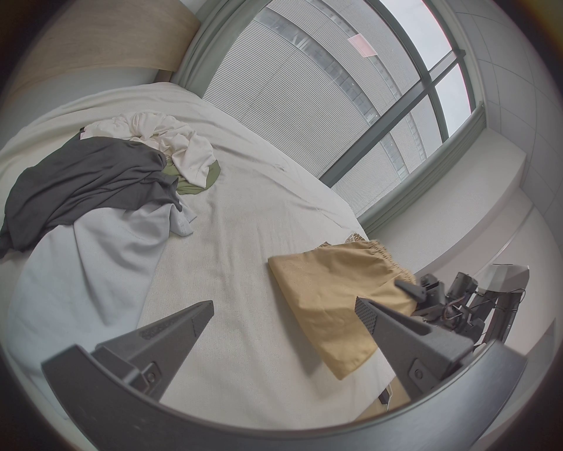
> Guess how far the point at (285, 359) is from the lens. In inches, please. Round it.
Roughly 8 inches from the viewpoint.
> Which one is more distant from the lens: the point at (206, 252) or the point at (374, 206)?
The point at (374, 206) sits farther back.
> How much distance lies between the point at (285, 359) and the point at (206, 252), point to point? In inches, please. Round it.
Roughly 9 inches in a straight line.
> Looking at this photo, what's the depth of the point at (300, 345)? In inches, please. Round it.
I'd estimate 9 inches.
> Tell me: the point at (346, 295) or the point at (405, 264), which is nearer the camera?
Pretty sure it's the point at (346, 295).
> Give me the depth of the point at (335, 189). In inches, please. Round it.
59 inches from the camera.
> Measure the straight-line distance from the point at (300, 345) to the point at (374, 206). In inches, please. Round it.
Straight line: 73 inches.
